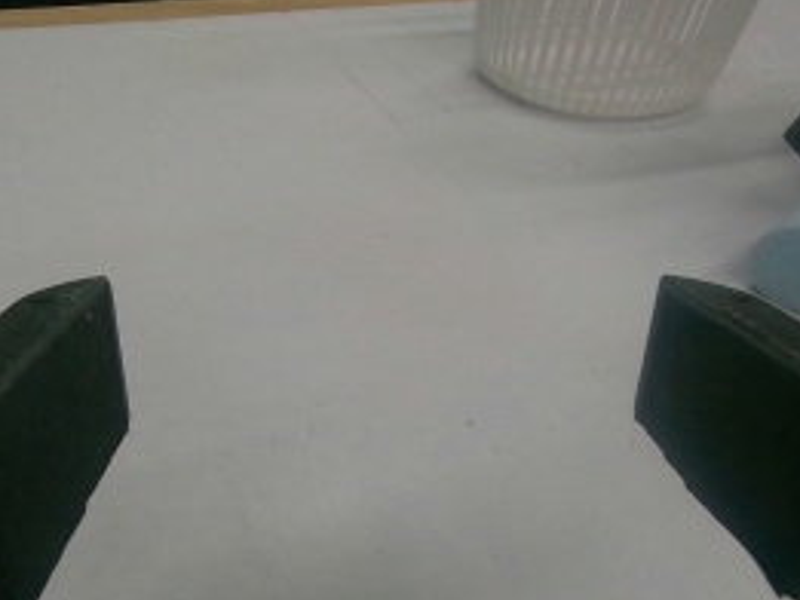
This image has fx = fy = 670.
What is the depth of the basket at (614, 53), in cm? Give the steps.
True size ≈ 12.1 cm
Opposite edges: (473, 55), (731, 55)
Size in pixels = 731 - 473 = 258 px
Depth = focal length × true size / size in pixels = 670 × 12.1 / 258 = 31.4 cm
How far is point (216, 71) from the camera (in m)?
0.329
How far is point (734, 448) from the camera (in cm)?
8.4
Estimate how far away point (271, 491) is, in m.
0.158
